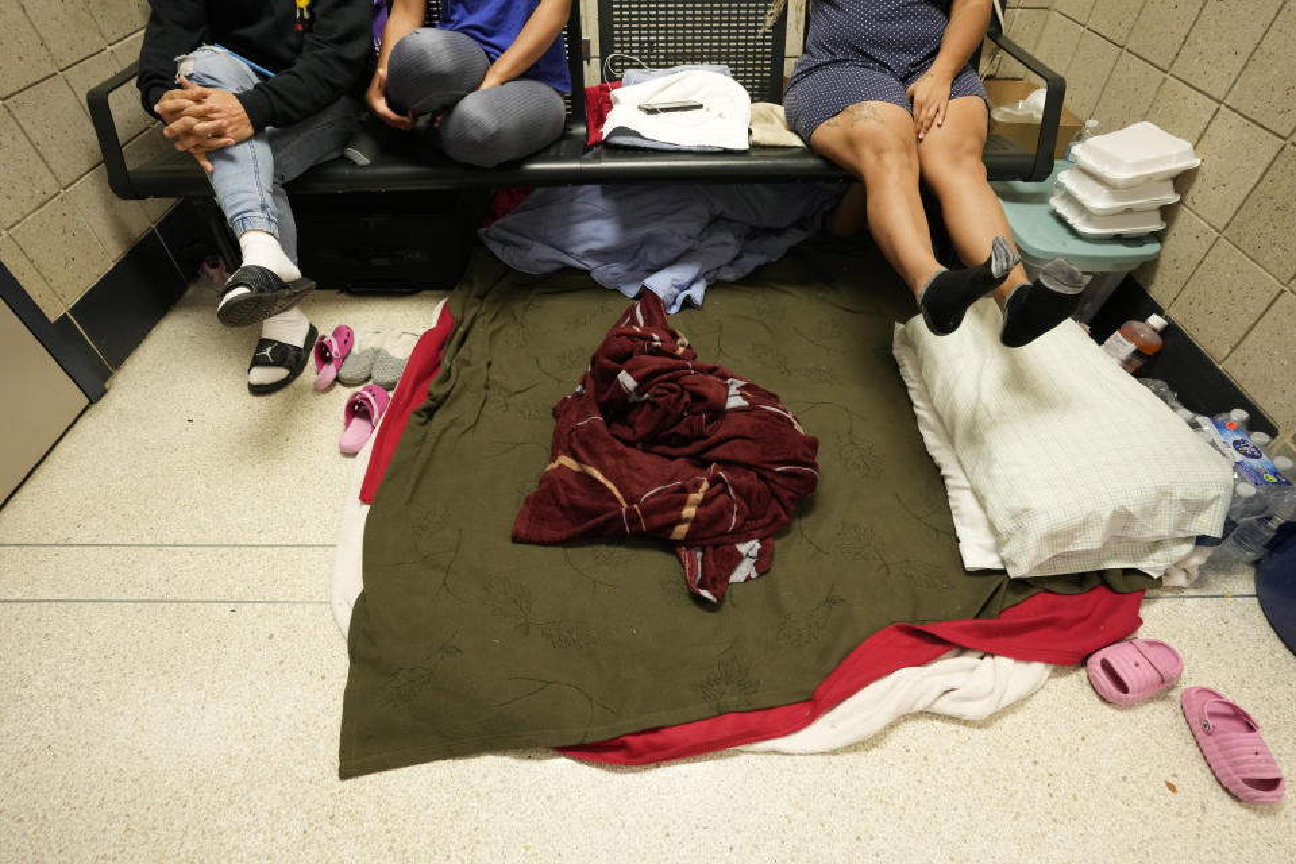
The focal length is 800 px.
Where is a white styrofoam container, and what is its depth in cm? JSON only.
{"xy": [1136, 155], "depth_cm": 177.2}
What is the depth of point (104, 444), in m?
1.856
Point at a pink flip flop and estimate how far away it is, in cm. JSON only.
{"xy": [1233, 745], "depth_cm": 131.9}
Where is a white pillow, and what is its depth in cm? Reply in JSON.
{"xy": [1064, 451], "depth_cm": 147.2}
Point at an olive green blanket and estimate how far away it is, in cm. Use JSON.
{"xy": [632, 602], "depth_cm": 149.1}
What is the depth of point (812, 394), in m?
1.844
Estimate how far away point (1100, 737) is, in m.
1.374
